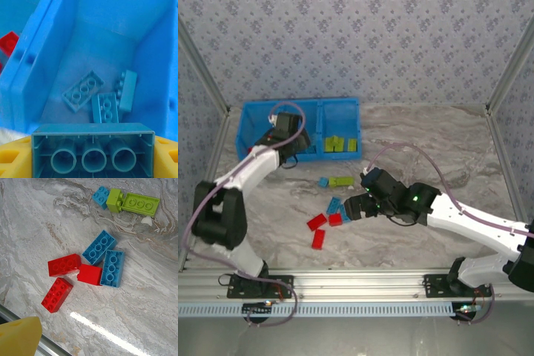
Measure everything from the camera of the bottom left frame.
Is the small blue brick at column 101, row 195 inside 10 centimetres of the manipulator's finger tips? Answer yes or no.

No

